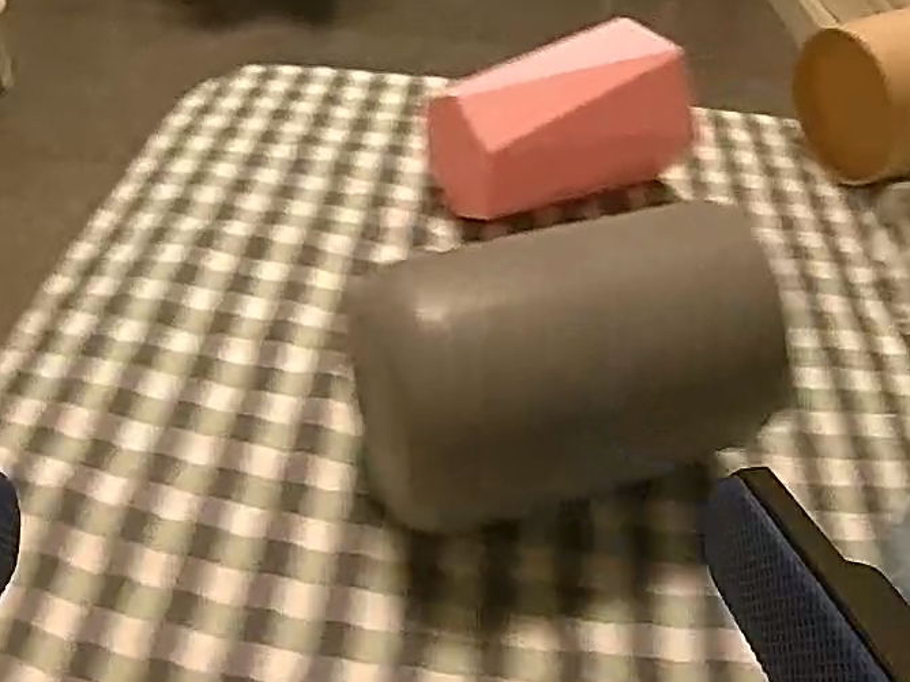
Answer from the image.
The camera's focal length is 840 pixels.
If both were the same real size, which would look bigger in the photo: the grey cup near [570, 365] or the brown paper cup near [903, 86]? The grey cup.
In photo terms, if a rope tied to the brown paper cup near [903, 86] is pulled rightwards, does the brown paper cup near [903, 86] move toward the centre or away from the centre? Away from the centre.
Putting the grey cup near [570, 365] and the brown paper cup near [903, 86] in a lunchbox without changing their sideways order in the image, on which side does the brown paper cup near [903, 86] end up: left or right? Right.
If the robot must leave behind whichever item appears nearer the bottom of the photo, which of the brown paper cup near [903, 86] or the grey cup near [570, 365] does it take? The brown paper cup.
